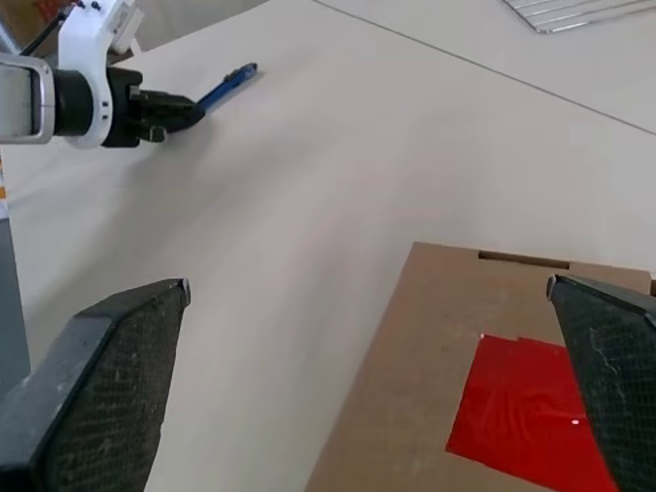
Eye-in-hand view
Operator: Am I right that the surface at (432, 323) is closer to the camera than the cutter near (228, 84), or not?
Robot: Yes.
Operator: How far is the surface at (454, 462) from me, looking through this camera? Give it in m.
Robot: Approx. 0.149m.
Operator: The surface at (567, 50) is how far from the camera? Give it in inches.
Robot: Approx. 16.9in.
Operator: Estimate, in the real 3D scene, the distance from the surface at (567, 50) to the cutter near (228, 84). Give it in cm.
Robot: Approx. 30.6cm.
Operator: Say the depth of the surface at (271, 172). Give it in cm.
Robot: Approx. 40.3cm.
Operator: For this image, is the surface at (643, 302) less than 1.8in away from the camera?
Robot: No.
